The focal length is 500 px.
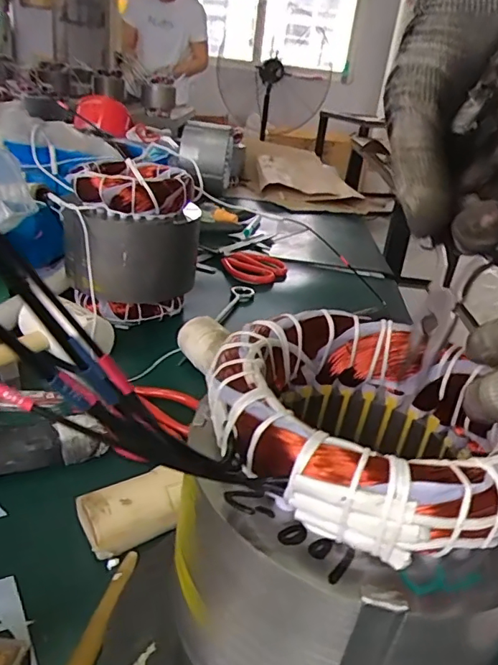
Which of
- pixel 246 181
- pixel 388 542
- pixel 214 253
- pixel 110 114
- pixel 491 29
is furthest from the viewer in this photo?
pixel 246 181

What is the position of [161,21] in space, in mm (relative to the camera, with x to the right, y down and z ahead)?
(-391, -1381, 2247)

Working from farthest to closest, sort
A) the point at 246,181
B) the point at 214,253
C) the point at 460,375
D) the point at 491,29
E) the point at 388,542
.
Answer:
the point at 246,181
the point at 214,253
the point at 460,375
the point at 491,29
the point at 388,542

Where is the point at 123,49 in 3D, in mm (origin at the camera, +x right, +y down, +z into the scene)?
(-547, -1233, 2205)

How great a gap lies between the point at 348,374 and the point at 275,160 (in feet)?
4.138

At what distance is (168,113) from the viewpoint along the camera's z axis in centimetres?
213.7

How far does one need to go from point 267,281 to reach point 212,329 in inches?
10.41

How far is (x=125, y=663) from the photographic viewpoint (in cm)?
24.9

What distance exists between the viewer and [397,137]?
0.210 m

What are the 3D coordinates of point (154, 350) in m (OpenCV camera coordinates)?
(-0.099, 0.018, 0.531)

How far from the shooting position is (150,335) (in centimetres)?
55.8

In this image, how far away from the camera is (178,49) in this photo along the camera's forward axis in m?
2.408

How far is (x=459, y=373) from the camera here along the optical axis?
0.768 feet

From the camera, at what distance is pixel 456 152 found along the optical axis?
0.217 meters

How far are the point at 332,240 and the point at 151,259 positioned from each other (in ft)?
2.295

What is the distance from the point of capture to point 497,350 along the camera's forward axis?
0.186 metres

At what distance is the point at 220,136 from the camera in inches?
43.95

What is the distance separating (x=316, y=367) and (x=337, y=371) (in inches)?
0.46

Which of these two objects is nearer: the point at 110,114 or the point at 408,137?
the point at 408,137

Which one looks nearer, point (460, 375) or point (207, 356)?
point (460, 375)

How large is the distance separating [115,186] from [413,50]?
35.7cm

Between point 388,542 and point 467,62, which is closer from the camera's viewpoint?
point 388,542

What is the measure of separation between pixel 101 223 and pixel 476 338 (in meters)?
0.417
